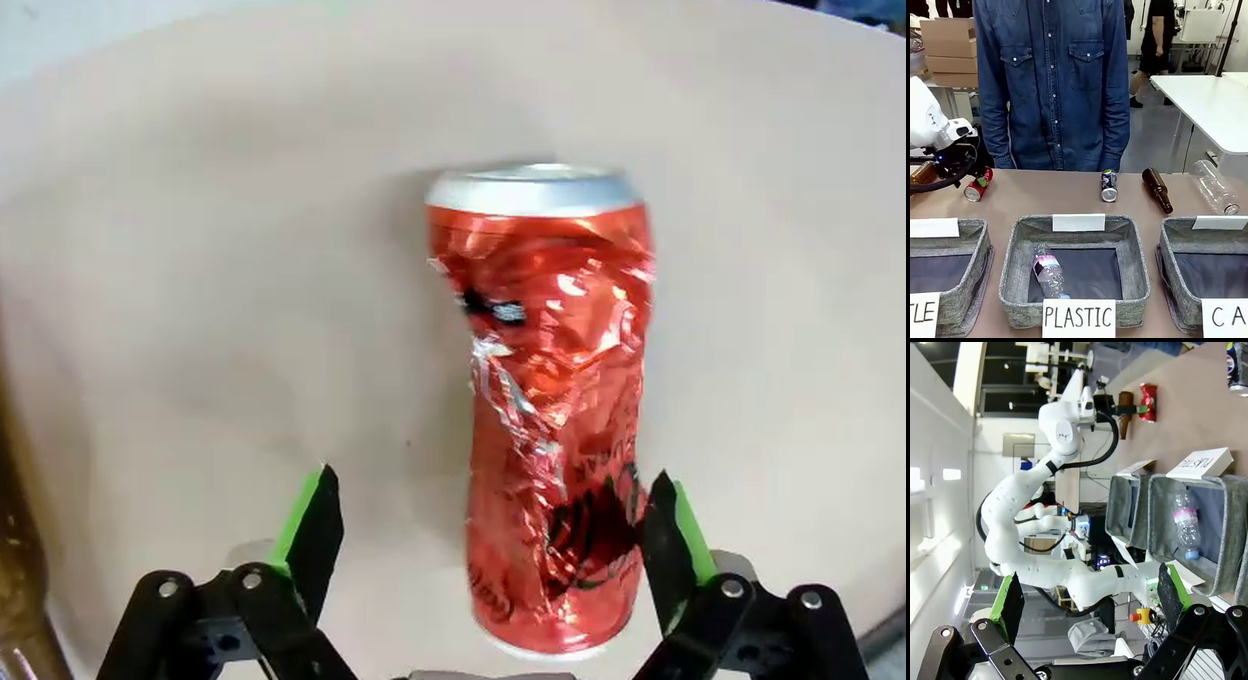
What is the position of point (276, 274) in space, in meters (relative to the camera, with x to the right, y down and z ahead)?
(-0.049, -0.018, 0.148)

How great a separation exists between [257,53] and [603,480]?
145 millimetres

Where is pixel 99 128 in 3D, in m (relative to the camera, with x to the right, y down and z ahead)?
(-0.101, -0.062, 0.129)

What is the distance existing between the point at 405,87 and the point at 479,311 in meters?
0.068

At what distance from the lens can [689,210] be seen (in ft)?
0.528

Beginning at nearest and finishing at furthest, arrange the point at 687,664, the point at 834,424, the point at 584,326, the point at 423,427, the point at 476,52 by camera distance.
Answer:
the point at 687,664, the point at 584,326, the point at 476,52, the point at 423,427, the point at 834,424

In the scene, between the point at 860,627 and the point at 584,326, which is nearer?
the point at 584,326

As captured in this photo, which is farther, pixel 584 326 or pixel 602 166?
pixel 602 166

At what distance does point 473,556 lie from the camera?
143mm

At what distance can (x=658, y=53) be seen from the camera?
14.7 centimetres

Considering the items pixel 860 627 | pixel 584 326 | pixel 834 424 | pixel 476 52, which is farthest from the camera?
pixel 860 627

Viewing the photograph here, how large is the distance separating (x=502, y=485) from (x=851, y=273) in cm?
16.3

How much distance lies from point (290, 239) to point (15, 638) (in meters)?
0.169

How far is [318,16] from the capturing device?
13.2 cm

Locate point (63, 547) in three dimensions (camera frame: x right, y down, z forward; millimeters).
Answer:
(-141, 74, 156)

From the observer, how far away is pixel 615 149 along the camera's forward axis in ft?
0.502

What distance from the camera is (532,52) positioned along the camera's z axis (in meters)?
0.143

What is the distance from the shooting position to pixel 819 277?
175 millimetres

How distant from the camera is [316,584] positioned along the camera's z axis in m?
0.115

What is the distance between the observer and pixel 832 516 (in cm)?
20.7

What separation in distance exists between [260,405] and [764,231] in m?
0.172

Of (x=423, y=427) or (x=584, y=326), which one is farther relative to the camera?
(x=423, y=427)

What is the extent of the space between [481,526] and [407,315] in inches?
2.42
